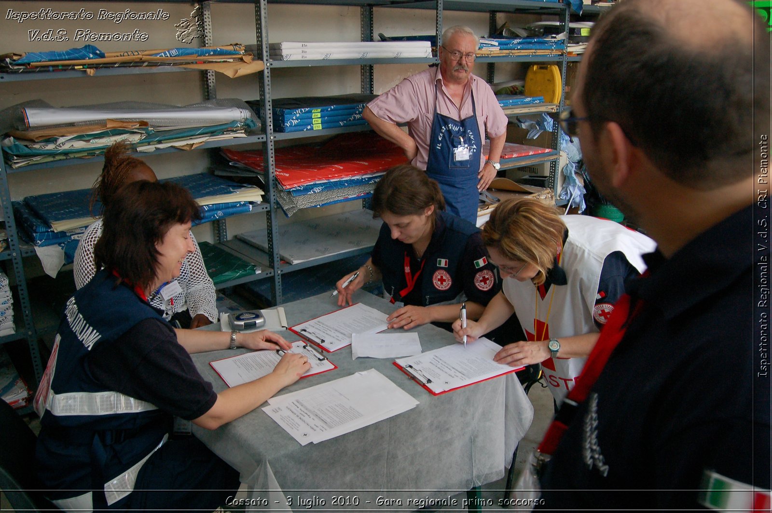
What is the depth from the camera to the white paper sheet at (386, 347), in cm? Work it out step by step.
Edge pixels: (351, 347), (421, 345)
Physical size across the view ~ 22.8 cm
Size in the image = sqrt((421 - 351)**2 + (347 - 345)**2) = 70 px
Focal length ~ 570 px
Distance = focal length * physical size / size in the image = 570 * 22.8 / 70 = 185.7 cm
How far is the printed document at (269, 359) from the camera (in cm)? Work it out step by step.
Edge pixels: (209, 363), (336, 368)
Physical size across the view ~ 39.3 cm
Size in the image = sqrt((336 - 209)**2 + (368 - 363)**2) = 127 px
Distance = focal length * physical size / size in the image = 570 * 39.3 / 127 = 176.4 cm
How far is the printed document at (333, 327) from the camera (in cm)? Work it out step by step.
Edge pixels: (289, 329), (387, 315)
Physical size across the view ~ 35.3 cm
Size in the image = sqrt((387 - 289)**2 + (329 - 315)**2) = 99 px
Distance = focal length * physical size / size in the image = 570 * 35.3 / 99 = 203.2 cm
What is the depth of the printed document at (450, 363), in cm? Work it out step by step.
Edge pixels: (393, 363), (521, 369)
Physical size across the view ~ 38.8 cm
Size in the image = sqrt((521 - 393)**2 + (369 - 363)**2) = 128 px
Distance = focal length * physical size / size in the image = 570 * 38.8 / 128 = 172.8 cm
